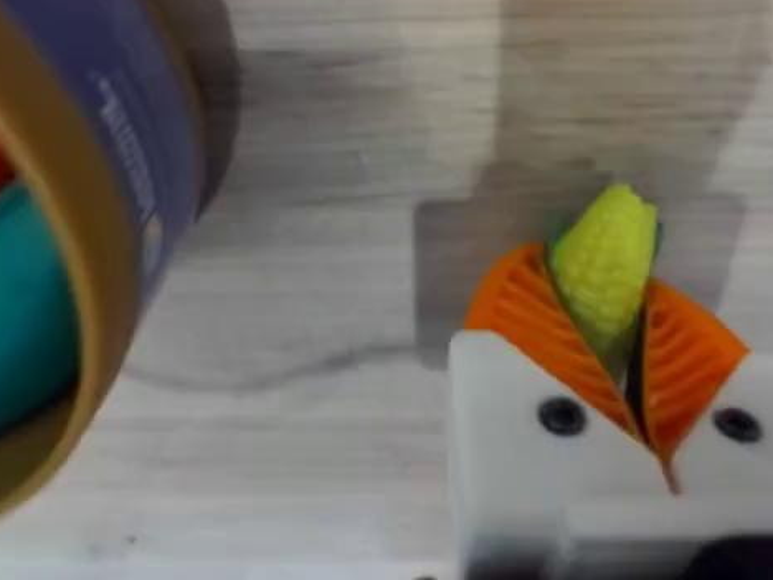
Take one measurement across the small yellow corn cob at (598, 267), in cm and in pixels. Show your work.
Real size ≈ 2.9 cm
Edges: (550, 255), (646, 279)
Apparent size = √((646 - 550)² + (279 - 255)²) = 99 px
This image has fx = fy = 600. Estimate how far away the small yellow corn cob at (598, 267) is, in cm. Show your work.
Depth = focal length × real size / apparent size = 600 × 2.9 / 99 = 17.6 cm
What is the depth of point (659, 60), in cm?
17.8
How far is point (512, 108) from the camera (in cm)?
18.3
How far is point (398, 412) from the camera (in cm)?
23.0
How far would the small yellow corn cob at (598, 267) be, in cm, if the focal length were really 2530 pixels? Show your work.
Depth = focal length × real size / apparent size = 2530 × 2.9 / 99 = 74.1 cm
